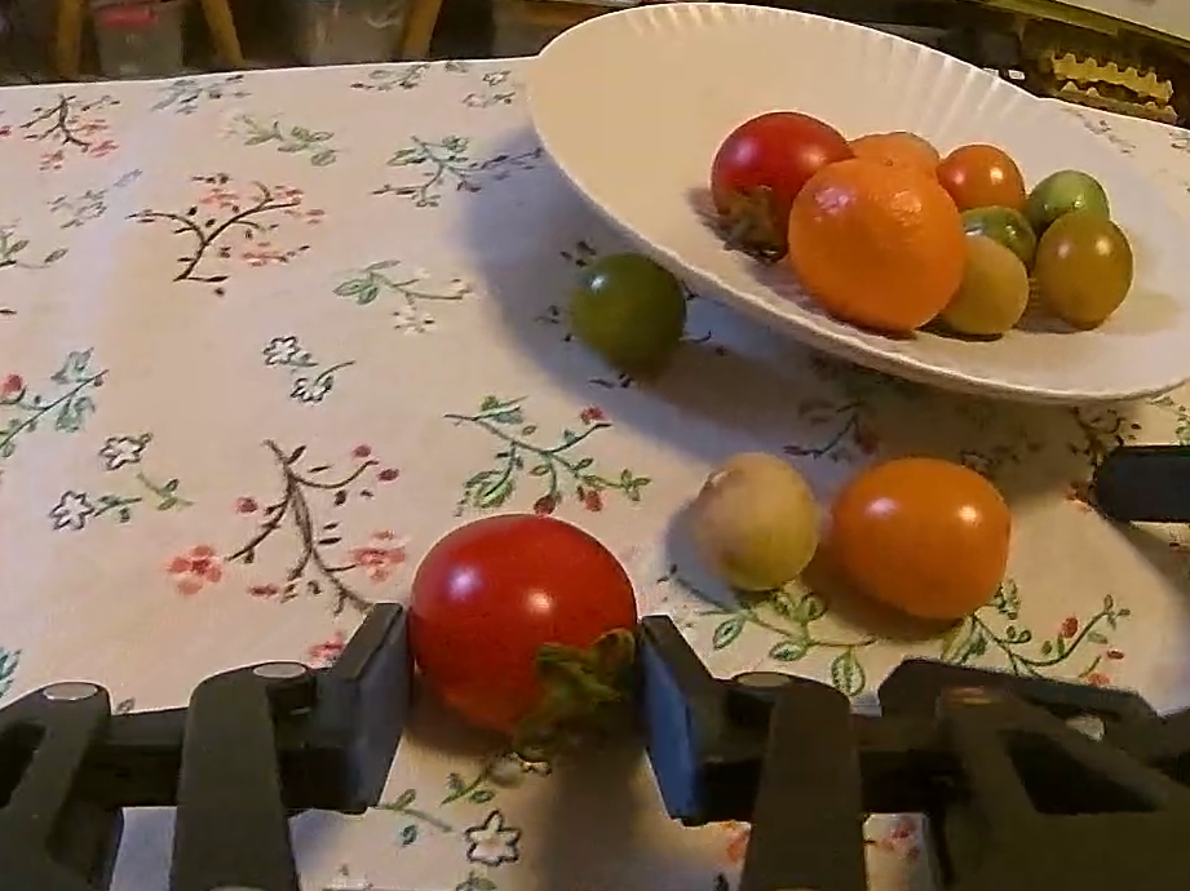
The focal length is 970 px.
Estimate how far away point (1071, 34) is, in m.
1.17
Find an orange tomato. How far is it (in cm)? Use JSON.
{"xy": [923, 519], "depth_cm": 16.6}
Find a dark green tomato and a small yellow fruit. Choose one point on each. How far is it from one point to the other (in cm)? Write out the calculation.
Dark green tomato: pixel (626, 306), depth ~ 21.7 cm
Small yellow fruit: pixel (755, 519), depth ~ 17.2 cm
Gap across the image ~ 4.7 cm
Depth gap = 21.7 - 17.2 = 4.5 cm
Distance = sqrt(gap across the image**2 + depth gap**2) = sqrt(4.7**2 + 4.5**2) = 6.5 cm
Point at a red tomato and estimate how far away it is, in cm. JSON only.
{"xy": [521, 617], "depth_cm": 13.5}
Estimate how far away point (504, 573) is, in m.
0.14
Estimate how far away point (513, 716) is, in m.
0.14
